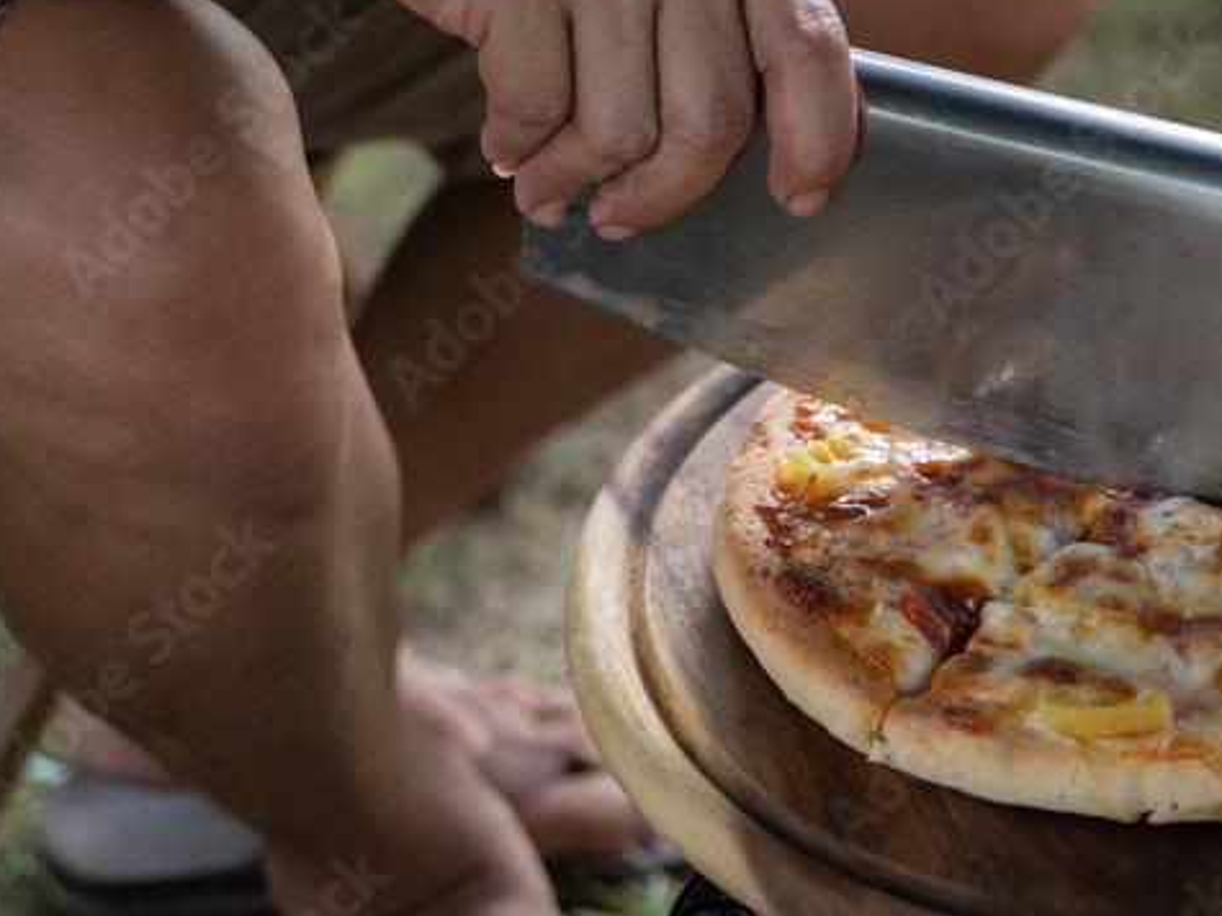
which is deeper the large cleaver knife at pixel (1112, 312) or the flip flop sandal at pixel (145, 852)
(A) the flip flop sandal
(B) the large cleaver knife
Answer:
A
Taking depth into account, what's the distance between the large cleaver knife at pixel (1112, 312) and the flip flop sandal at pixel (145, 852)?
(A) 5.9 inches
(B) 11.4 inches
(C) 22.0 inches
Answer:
C
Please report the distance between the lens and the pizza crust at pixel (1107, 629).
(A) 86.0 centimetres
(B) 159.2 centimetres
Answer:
A
